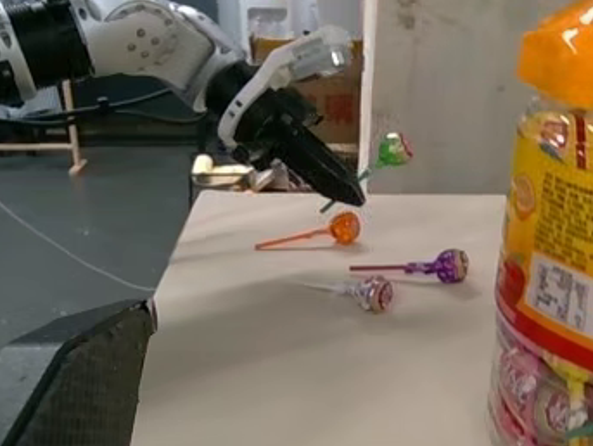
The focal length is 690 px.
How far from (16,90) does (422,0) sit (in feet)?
2.829

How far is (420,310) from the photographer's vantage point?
478 mm

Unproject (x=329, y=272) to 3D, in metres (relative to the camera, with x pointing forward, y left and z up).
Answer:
(0.544, -0.027, -0.040)

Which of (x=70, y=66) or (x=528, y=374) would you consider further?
(x=70, y=66)

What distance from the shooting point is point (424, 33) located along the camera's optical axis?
47.16 inches

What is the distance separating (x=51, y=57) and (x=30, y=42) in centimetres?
1.5

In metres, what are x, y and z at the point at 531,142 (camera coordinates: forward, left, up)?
(0.264, -0.093, 0.032)

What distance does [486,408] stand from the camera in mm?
366

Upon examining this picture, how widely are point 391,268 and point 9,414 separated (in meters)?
0.481

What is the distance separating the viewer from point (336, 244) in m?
0.591

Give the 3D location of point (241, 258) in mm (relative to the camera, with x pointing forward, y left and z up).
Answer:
(569, 44, -30)

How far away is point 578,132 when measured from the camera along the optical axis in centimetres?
24.0

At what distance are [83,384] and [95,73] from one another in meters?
0.443

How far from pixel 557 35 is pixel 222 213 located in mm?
457

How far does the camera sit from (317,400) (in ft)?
1.250

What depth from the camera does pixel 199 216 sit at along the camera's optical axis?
65.7 cm

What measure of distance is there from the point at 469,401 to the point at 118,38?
32.7 cm

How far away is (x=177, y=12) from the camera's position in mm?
495

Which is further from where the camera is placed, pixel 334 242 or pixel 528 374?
pixel 334 242

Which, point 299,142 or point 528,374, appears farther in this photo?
point 299,142

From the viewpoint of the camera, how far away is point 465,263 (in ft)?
1.694
